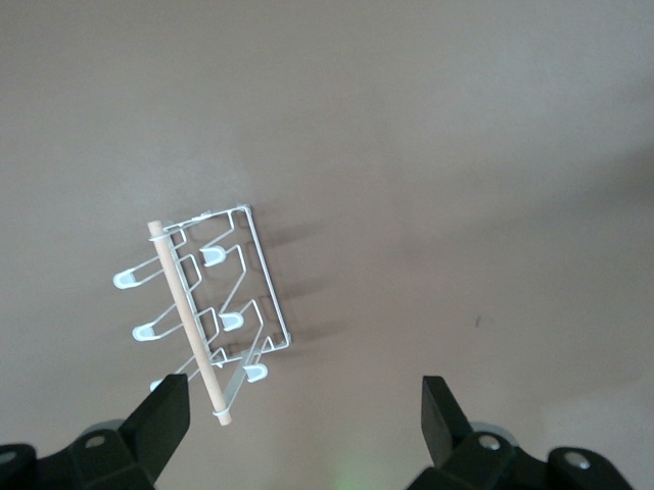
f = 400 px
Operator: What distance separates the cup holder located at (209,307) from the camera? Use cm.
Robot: Somewhere near 62.3 centimetres.
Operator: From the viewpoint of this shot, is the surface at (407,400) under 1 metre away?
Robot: Yes
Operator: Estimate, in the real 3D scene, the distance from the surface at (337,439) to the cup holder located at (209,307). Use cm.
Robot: Best guess: 30.9 centimetres.
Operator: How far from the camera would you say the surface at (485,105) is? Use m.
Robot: I'd say 0.563 metres.
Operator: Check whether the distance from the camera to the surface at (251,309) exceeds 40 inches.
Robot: No
